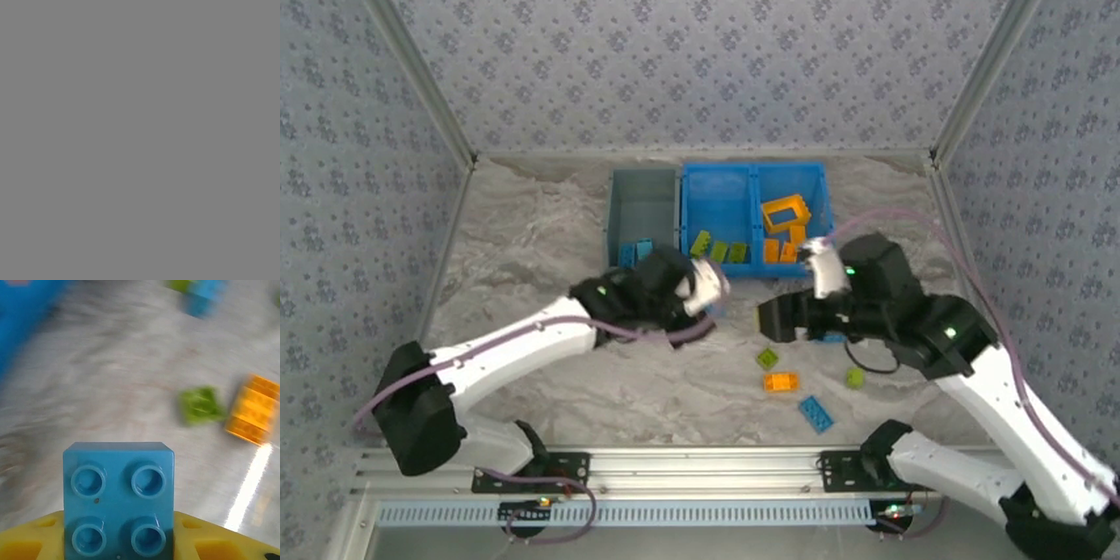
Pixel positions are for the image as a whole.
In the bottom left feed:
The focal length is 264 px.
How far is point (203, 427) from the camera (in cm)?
25.5
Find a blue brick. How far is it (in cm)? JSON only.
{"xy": [118, 515], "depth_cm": 7.3}
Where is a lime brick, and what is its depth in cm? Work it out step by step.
Position in the image: (202, 405)
Endpoints: (197, 386), (203, 423)
Size in pixels = sqrt((203 - 197)^2 + (423 - 386)^2) = 37 px
Actual size: about 3.4 cm
Depth = focal length * actual size / size in pixels = 264 * 3.4 / 37 = 24.3 cm
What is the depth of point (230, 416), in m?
0.256
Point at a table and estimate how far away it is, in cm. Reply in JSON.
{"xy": [118, 367], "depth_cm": 27.1}
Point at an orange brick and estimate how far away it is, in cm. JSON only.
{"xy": [255, 408], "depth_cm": 23.8}
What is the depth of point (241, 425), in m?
0.236
